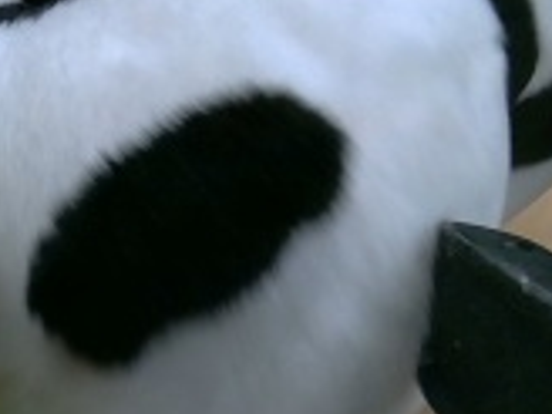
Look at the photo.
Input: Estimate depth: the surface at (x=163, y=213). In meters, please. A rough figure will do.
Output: Approx. 0.11m.
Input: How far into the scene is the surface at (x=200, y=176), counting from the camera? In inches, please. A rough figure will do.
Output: Approx. 5in.
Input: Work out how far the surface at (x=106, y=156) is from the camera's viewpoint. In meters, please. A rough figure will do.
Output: Approx. 0.11m.
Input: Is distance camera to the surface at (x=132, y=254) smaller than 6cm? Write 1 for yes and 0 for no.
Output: 0
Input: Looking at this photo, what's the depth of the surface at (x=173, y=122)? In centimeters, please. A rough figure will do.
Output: Approx. 12cm.
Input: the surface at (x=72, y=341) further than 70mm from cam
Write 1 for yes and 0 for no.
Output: 1
